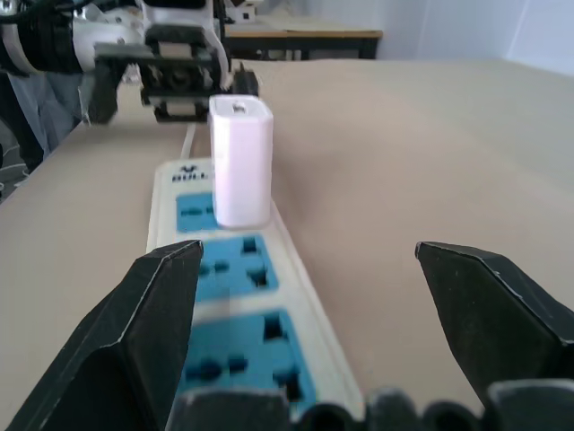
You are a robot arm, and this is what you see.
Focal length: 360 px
### what depth is the charger at 240,162 at
[1] 8.3 centimetres
[2] 14.9 centimetres
[2]

### distance from camera to point 198,53?
[1] 82.1 centimetres
[2] 43.4 centimetres
[3] 23.0 centimetres
[4] 155.0 centimetres
[3]

### For the log: distance between point 125,64 and the charger at 240,162?
[1] 5.1 centimetres
[2] 8.2 centimetres
[3] 13.3 centimetres
[3]

### Is distance camera to point 207,385 smaller than 5 centimetres?
[1] No
[2] Yes
[1]

### Which is further off, point 228,336 or point 125,64?
[1] point 228,336
[2] point 125,64
[2]

